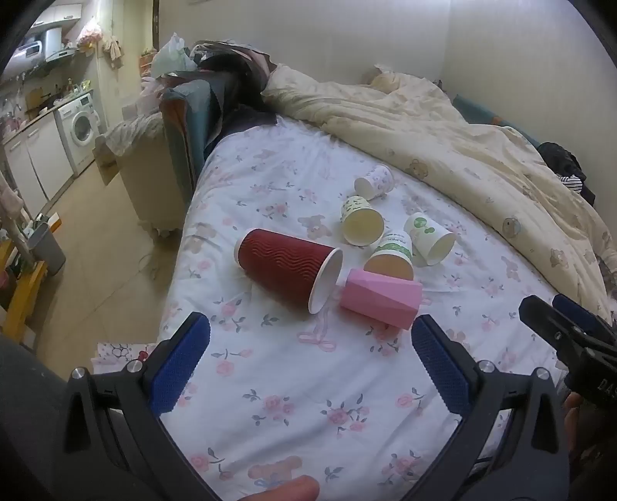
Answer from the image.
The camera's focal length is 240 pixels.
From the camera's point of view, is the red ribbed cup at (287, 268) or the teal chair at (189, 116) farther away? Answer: the teal chair
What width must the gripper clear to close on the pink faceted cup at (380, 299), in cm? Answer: 5.7 centimeters
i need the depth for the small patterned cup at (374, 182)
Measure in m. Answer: 0.465 meters
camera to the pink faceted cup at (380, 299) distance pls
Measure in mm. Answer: 272 millimeters
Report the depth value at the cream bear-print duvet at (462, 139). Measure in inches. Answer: 28.3 inches
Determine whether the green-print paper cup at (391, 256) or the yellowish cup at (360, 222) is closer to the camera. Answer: the green-print paper cup
